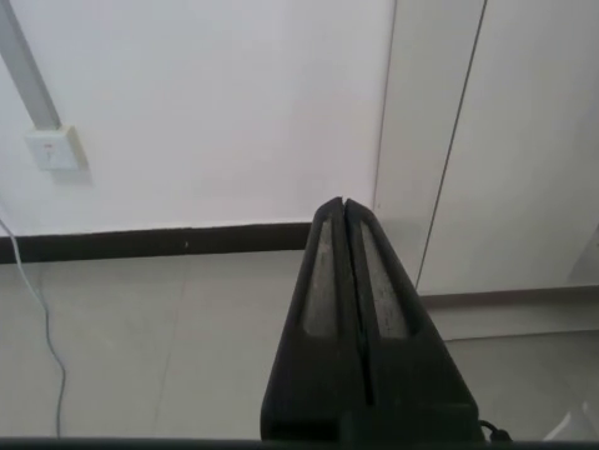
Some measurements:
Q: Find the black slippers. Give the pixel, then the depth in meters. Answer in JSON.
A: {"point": null, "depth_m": null}
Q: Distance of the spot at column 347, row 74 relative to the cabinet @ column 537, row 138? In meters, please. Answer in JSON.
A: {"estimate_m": 0.303}
